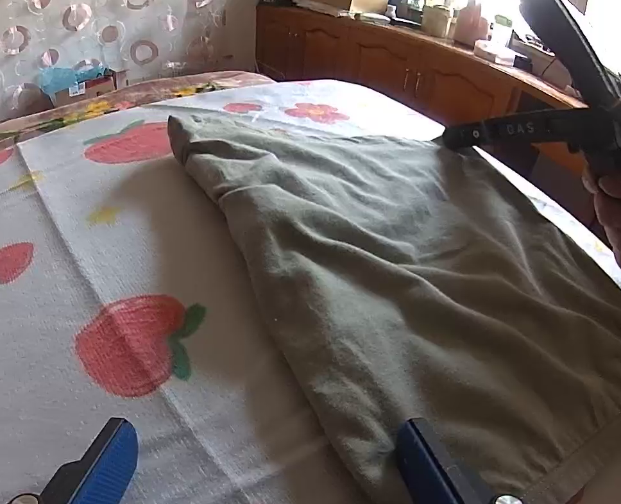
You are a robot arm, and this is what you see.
**Question:** What distance is point <555, 392> from the camera at?
a) 5 inches b) 8 inches c) 12 inches
**Answer:** a) 5 inches

**Question:** What distance is the strawberry-print sheet at <32, 356> from the camera at?
a) 9 inches b) 5 inches
**Answer:** b) 5 inches

**Question:** What distance is point <405, 368> from the camera at?
a) 9 inches b) 5 inches
**Answer:** b) 5 inches

**Question:** What distance is point <108, 475> from the camera at?
a) 6 inches b) 3 inches c) 19 inches d) 10 inches
**Answer:** b) 3 inches

